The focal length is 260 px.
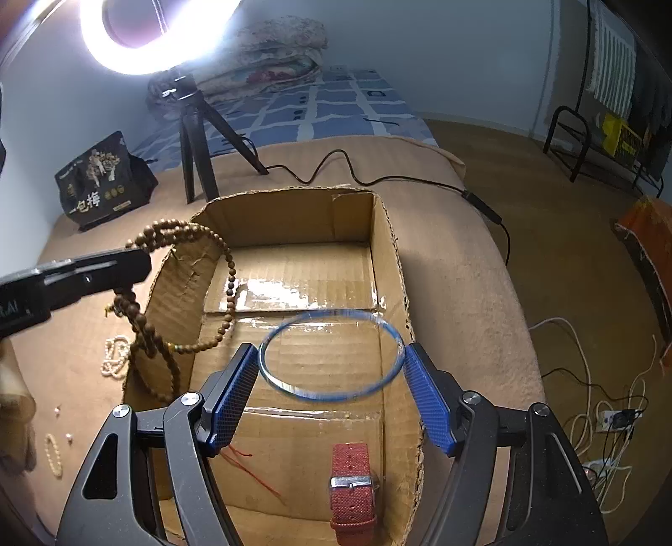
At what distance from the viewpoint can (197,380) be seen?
0.179 m

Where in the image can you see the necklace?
(185, 290)

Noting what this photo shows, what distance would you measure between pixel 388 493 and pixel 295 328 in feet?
0.459

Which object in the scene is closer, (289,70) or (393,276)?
(393,276)

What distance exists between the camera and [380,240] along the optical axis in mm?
202

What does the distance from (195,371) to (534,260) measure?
87.6cm

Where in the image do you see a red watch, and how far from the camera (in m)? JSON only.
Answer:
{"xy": [351, 483], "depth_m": 0.089}

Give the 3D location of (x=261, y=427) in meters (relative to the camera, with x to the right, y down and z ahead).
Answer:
(-0.049, 0.104, 0.156)

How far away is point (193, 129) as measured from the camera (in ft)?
0.744

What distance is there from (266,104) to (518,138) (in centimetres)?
157.4

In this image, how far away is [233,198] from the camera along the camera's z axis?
0.705 feet

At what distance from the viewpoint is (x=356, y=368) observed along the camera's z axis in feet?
0.584

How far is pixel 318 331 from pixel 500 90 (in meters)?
1.786

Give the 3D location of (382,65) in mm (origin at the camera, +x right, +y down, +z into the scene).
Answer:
(280, -1158, 1025)

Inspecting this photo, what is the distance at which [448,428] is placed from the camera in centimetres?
6.2

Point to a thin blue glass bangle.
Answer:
[332, 355]

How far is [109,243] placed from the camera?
31.8 cm

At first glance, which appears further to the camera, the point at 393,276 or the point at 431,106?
the point at 431,106

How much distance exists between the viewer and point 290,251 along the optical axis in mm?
247

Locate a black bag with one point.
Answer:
[105,181]

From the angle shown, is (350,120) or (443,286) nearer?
(443,286)
